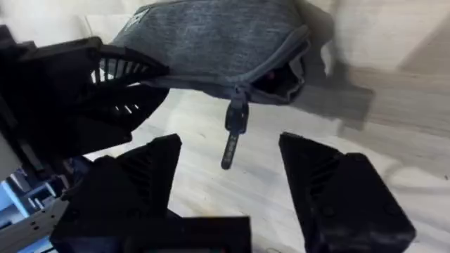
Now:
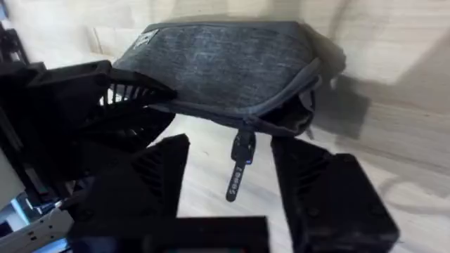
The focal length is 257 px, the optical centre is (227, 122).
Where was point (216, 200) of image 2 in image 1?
[215, 183]
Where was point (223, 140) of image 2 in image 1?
[218, 119]
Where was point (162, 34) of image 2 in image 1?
[152, 13]
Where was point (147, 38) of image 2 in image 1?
[138, 18]
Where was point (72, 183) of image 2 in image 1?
[69, 161]
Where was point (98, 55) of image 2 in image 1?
hidden
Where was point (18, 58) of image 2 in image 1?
hidden
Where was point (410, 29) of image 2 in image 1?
out of view
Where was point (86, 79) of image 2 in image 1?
[78, 53]
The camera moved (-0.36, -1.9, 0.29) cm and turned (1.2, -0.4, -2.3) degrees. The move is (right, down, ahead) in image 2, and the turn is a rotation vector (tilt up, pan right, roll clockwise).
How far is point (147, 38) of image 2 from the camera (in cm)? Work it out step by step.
In image 1: (138, 18)
Lens distortion: small
With the camera's turn undone = (138, 18) rotated by (-1.2, 0.4, 2.3) degrees = (145, 21)
Parallax in y = 21 − 38 = -17 px
Pixels from centre = 21 − 122 = -101 px
Depth = (focal length × move down − pixels from centre × move ahead) / parallax = (257 × (-1.9) − (-101) × 0.29) / (-17) = (-488.3 − (-29.29)) / (-17) = -459.01 / (-17) = 27.0 cm
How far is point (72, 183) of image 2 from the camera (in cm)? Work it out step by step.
In image 1: (69, 161)
Lens distortion: small
With the camera's turn undone = (69, 161) rotated by (-1.2, 0.4, 2.3) degrees = (69, 160)
Parallax in y = 160 − 183 = -23 px
Pixels from centre = 160 − 122 = 38 px
Depth = (focal length × move down − pixels from centre × move ahead) / parallax = (257 × (-1.9) − 38 × 0.29) / (-23) = (-488.3 − 11.02) / (-23) = -499.32 / (-23) = 21.7 cm
